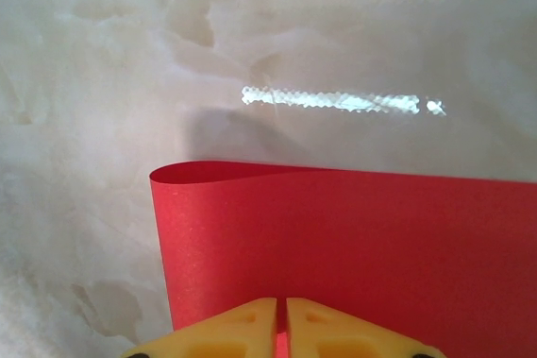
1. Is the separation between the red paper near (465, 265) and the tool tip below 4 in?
yes
